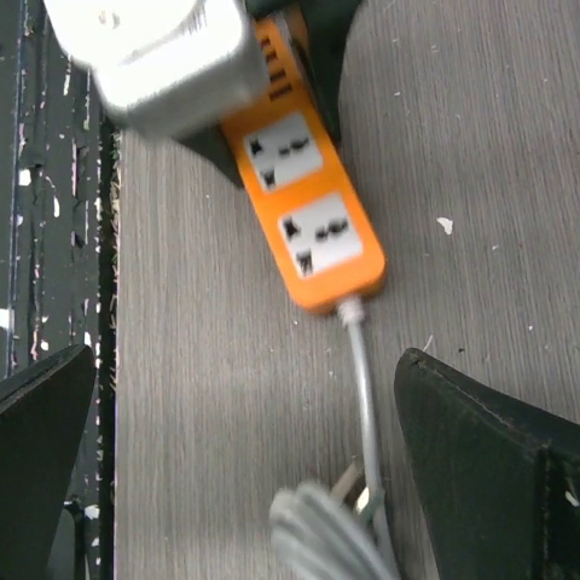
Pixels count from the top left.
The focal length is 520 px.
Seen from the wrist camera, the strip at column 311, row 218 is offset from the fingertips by 3.3 cm right.
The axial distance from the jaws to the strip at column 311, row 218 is 11.2 cm.
